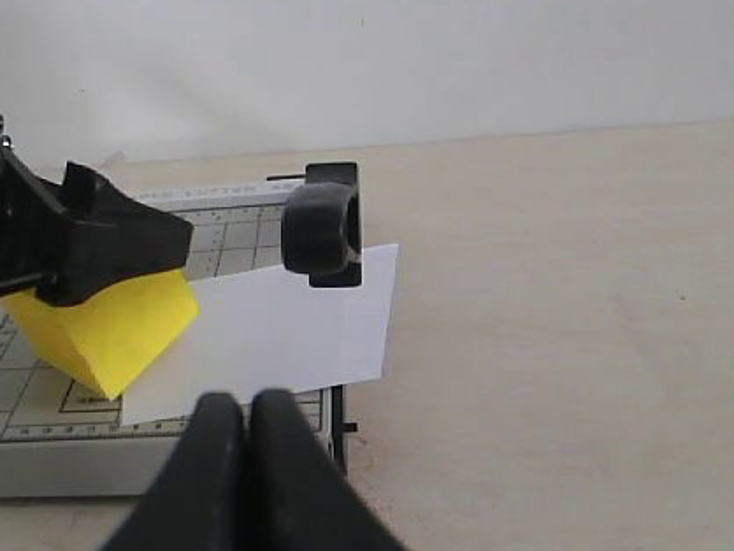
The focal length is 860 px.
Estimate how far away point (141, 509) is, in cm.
8.5
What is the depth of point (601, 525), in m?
0.35
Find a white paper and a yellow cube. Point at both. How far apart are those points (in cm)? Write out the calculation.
White paper: at (329, 346), depth ≈ 39.5 cm
Yellow cube: at (102, 341), depth ≈ 36.8 cm
Gap in the image plane ≈ 9.9 cm
Depth gap = 39.5 - 36.8 = 2.7 cm
Straight-line distance = sqrt(gap in the image plane^2 + depth gap^2) = sqrt(9.9^2 + 2.7^2) = 10.3 cm
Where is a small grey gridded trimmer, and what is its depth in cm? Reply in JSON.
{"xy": [25, 432], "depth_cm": 38.5}
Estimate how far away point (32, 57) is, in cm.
68.5
